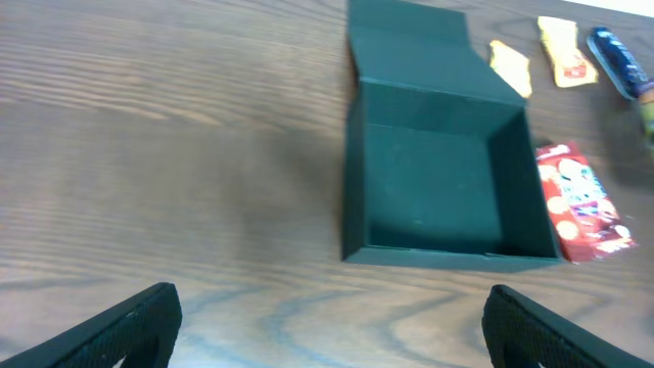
The Hello Panda box at pixel (594, 234) lies to the gripper's right.
The approach-axis offset between the TCP and the Hello Panda box at pixel (594, 234) is 24.1 cm.
